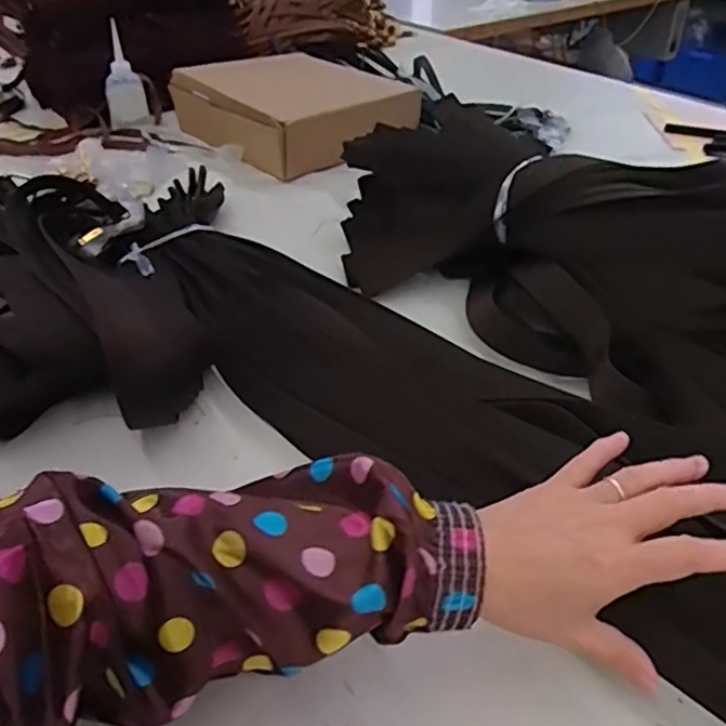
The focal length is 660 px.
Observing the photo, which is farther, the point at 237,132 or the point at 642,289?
the point at 237,132

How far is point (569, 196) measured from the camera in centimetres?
61.2

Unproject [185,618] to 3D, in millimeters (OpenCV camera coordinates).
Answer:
(-83, 120, 309)

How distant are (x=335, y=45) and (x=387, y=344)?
108.0 centimetres

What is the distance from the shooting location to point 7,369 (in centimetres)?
51.0

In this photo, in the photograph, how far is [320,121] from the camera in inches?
34.94

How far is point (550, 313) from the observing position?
58.7cm

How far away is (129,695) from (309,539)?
0.115 metres

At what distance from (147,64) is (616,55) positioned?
55.21 inches

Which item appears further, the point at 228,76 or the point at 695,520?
the point at 228,76

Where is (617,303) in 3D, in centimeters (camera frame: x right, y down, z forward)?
(21.1, -5.0, 55.5)

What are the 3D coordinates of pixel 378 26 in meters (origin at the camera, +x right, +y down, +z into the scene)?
(0.034, -0.761, 1.475)

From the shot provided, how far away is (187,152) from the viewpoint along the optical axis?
3.428ft

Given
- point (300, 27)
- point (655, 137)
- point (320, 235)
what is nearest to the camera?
point (320, 235)

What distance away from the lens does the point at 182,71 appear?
1018 millimetres

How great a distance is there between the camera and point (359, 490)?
35.4 centimetres

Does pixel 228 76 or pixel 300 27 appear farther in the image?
pixel 300 27

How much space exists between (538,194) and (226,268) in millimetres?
311

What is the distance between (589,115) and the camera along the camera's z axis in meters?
1.079

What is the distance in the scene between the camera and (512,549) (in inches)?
13.37

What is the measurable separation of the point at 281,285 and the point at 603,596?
41.5cm

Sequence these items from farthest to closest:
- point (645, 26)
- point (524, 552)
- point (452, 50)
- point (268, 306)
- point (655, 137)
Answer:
1. point (645, 26)
2. point (452, 50)
3. point (655, 137)
4. point (268, 306)
5. point (524, 552)

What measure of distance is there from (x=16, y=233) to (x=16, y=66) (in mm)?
965
